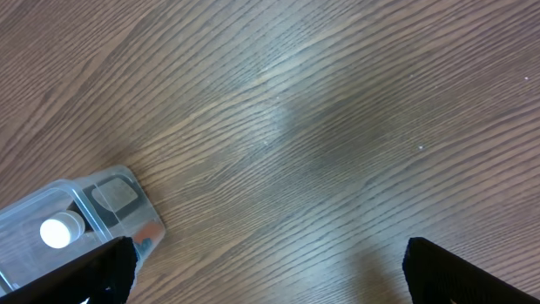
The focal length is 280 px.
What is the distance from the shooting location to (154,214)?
14.53 inches

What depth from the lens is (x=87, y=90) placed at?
0.342 metres

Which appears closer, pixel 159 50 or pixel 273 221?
pixel 159 50

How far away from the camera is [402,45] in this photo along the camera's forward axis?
11.29 inches

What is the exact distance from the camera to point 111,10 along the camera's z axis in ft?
1.034

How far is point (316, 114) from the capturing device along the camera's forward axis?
0.314m

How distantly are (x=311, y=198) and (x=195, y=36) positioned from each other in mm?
228

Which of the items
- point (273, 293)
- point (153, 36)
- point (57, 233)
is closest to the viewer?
point (57, 233)

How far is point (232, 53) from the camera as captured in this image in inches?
12.21

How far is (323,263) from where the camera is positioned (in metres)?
0.357

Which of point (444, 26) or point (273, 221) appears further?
point (273, 221)

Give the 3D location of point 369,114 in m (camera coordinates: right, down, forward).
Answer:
(0.108, -0.041, 0.307)

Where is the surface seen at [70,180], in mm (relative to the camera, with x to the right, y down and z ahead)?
(-195, 28, 273)

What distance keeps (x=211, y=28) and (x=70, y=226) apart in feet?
0.795

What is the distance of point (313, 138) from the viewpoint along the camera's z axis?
1.054 feet

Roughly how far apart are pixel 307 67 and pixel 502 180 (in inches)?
9.61

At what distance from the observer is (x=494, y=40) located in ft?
0.904

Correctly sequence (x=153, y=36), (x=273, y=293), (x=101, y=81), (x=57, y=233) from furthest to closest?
1. (x=273, y=293)
2. (x=101, y=81)
3. (x=153, y=36)
4. (x=57, y=233)

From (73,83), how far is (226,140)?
204 mm

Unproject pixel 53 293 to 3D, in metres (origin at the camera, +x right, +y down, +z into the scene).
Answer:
(-0.047, 0.031, 0.061)

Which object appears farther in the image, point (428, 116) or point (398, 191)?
point (398, 191)

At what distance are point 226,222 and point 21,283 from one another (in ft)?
1.173

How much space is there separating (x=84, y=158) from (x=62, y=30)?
0.157 metres
